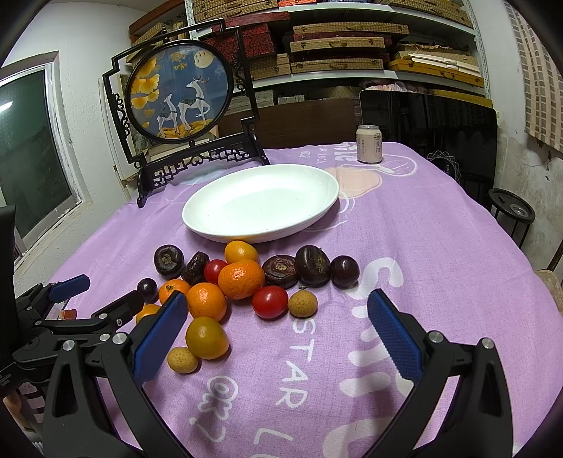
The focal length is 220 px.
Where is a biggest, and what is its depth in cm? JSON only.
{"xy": [241, 278], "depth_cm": 19.0}
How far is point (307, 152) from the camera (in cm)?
62.5
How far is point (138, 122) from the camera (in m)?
0.45
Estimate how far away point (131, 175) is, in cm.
128.4
